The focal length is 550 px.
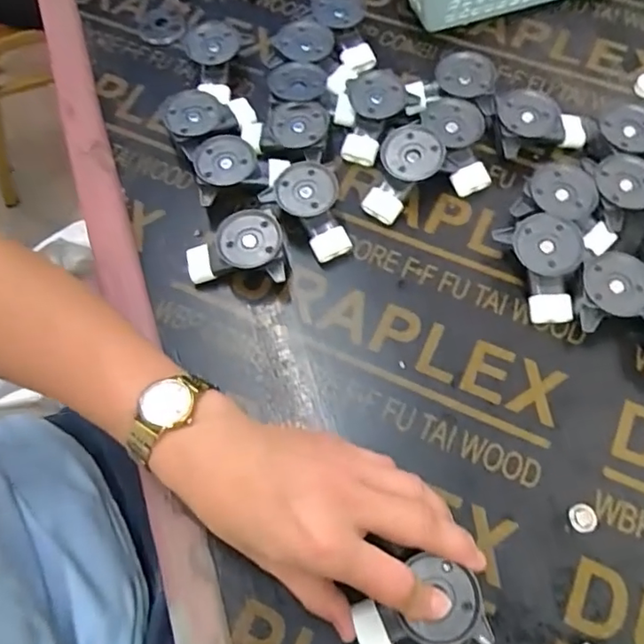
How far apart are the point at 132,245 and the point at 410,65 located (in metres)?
0.270

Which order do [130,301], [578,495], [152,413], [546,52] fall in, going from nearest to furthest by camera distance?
[152,413] → [578,495] → [130,301] → [546,52]

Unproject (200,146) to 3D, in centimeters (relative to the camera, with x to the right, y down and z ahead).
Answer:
(-8.7, -12.6, 39.7)

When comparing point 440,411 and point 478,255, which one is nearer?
point 440,411

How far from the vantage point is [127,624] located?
396mm

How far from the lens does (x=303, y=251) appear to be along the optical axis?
1.298 ft

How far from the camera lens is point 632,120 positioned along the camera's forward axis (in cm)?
38.8

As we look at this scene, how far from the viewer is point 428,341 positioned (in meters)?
0.361

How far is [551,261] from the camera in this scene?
0.355 m

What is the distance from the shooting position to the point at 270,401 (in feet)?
1.145

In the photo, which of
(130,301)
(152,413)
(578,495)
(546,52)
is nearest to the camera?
(152,413)

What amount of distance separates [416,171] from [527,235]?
8.7 centimetres

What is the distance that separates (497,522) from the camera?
318 mm

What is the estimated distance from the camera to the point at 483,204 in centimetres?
40.2

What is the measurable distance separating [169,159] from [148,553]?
318 mm

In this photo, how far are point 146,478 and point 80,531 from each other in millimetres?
144

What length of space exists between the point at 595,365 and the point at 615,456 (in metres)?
0.058

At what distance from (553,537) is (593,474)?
1.77 inches

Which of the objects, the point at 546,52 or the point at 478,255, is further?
the point at 546,52

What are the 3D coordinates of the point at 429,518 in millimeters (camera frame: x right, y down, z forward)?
(53, 96, 272)

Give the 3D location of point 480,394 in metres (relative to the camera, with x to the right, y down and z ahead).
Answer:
(0.099, 0.045, 0.347)

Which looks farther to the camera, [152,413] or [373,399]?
[373,399]

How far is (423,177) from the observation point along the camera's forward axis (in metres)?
0.383
